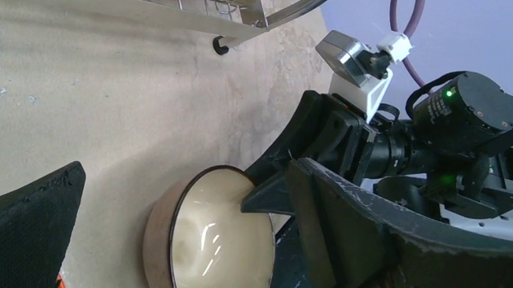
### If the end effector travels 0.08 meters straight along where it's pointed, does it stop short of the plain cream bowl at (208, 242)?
No

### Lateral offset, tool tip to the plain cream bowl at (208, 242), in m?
0.006 meters to the right

